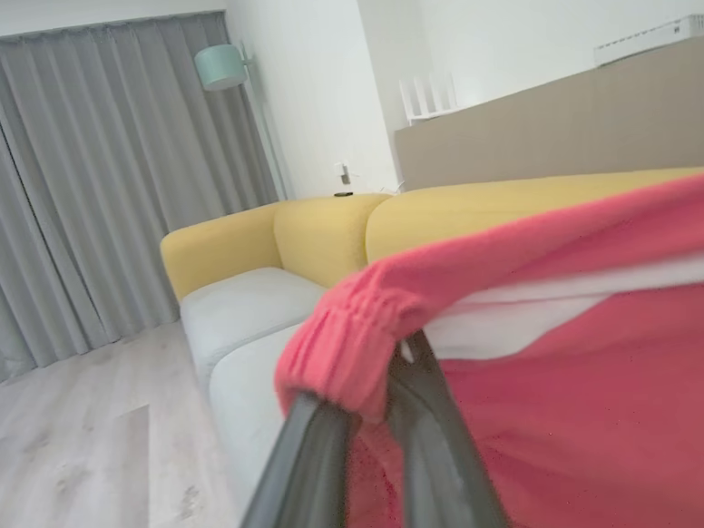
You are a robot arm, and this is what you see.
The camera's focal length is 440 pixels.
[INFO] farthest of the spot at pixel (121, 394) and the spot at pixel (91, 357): spot at pixel (91, 357)
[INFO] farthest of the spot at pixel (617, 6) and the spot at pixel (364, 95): spot at pixel (364, 95)
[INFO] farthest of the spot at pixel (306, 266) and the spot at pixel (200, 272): spot at pixel (200, 272)
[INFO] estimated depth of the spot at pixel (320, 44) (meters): 1.99
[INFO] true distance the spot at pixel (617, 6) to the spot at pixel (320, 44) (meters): 1.27
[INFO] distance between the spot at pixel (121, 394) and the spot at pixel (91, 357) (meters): 0.88
